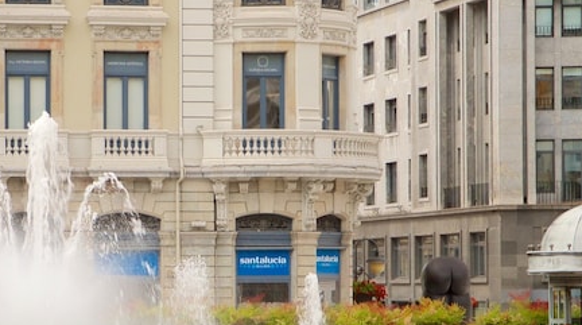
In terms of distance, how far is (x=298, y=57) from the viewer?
47525 millimetres

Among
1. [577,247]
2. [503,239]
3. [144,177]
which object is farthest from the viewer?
[503,239]

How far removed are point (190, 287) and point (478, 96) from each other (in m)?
26.7

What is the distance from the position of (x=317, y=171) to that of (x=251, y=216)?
194cm

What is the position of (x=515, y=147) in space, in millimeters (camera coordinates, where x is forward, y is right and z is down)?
(68703, 7602, -506)

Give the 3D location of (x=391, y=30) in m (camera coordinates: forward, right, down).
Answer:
(79.22, 3.94, -5.21)

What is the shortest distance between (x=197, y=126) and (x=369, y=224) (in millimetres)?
33565

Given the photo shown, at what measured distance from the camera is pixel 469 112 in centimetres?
7128

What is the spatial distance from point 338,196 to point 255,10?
491cm

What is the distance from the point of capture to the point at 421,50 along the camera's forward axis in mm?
75857

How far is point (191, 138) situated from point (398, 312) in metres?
10.8

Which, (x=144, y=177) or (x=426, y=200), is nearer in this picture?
(x=144, y=177)

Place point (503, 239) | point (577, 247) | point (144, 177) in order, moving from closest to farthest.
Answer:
point (577, 247)
point (144, 177)
point (503, 239)

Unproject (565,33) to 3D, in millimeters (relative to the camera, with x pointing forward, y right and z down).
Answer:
(68875, 9301, -4405)

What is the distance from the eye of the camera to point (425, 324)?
37.6 m

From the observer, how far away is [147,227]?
4705 cm

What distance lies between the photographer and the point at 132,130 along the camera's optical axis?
1847 inches

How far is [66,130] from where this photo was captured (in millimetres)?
46600

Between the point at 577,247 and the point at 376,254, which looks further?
the point at 376,254

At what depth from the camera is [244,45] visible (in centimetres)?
4758

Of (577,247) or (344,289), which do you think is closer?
(577,247)

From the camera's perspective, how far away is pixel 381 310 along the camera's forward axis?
126 feet

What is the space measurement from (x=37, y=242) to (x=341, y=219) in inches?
774
